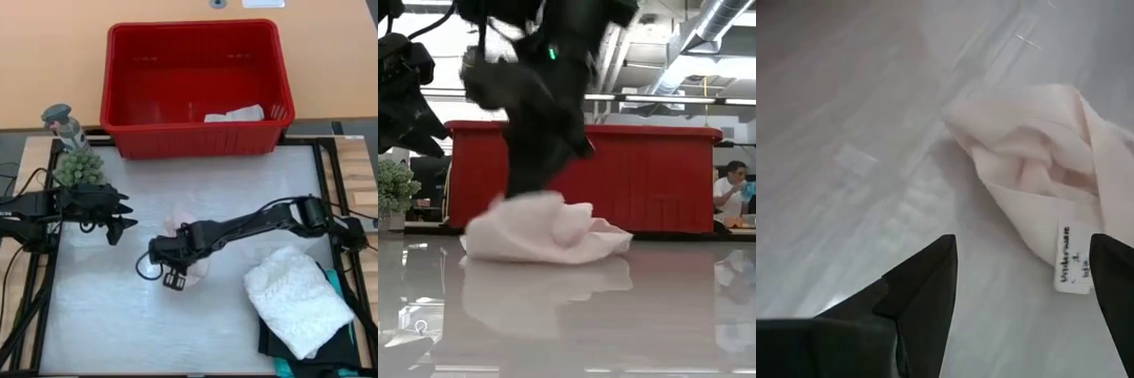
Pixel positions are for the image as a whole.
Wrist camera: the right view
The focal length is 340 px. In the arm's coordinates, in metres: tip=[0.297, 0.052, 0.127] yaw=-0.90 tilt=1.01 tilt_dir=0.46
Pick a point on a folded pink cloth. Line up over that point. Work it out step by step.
Folded pink cloth: pixel (1062, 172)
Spot straight below the gripper: (946, 336)
Error right in the image: about 0.080 m
Error up in the image: about 0.128 m
Image right, in the arm's axes = (cos(yaw), sin(yaw)) = (cos(-0.90), sin(-0.90)) = (0.622, -0.783)
Image up, in the arm's axes = (-sin(yaw), cos(yaw)) = (0.783, 0.622)
Move = error right * image right + error up * image up = 0.080 * (0.622, -0.783) + 0.128 * (0.783, 0.622) = (0.150, 0.017) m
Target = tip + move = (0.297, 0.052) + (0.150, 0.017) = (0.447, 0.069) m
Distance to move = sqrt(0.150^2 + 0.017^2) = 0.151 m
Lined up before moving (within 0.02 m)? 0.151 >= 0.02, so no
